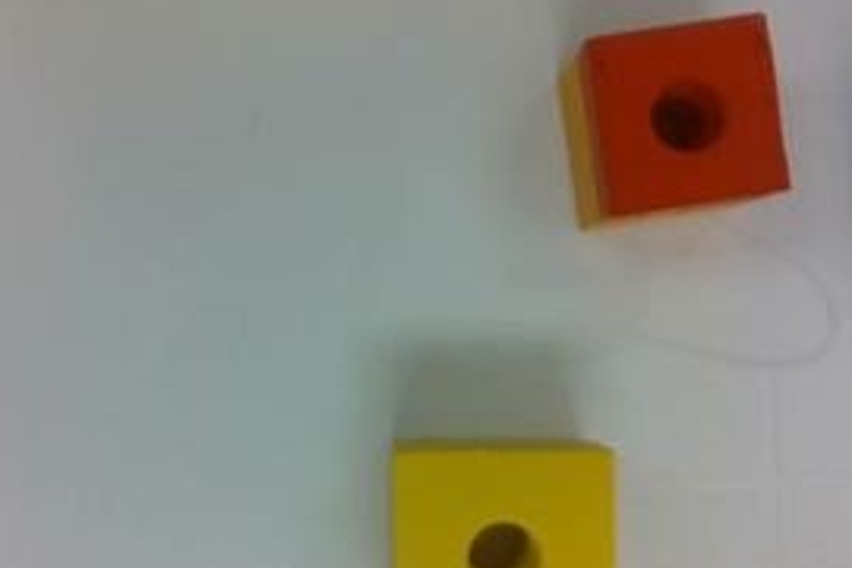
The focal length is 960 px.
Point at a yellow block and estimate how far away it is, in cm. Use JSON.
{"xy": [503, 525], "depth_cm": 23.3}
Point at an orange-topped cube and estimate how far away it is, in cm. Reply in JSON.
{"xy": [670, 105], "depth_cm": 22.7}
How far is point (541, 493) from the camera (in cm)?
21.8
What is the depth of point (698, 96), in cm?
22.0
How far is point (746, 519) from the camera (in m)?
0.247
